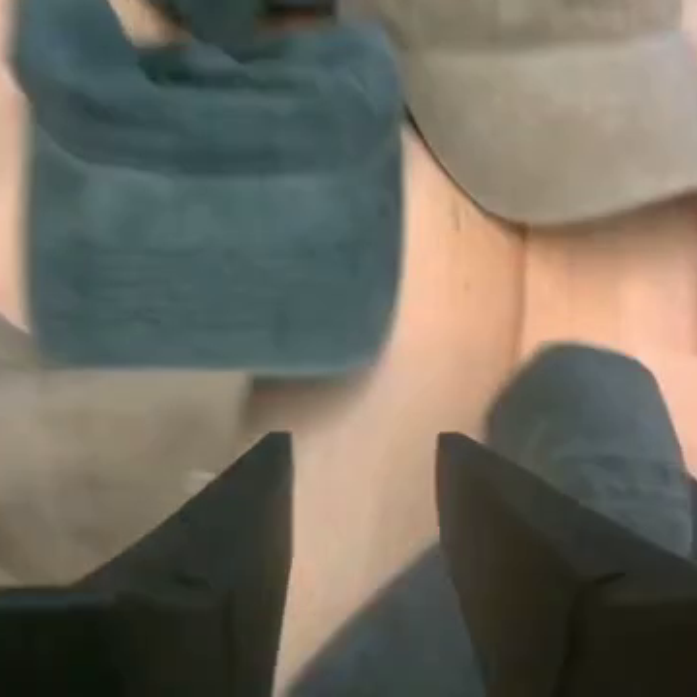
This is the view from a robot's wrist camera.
Q1. Imagine showing someone this image flipped left-to-right; which object would they see farther left, the tan hat at (575, 119) or the denim hat at (213, 186)?
A1. The tan hat

Q2. A box must be placed so both the tan hat at (575, 119) and the denim hat at (213, 186) are to its right in the image. Which one should it sit just beside, the tan hat at (575, 119) or the denim hat at (213, 186)?
A2. The denim hat

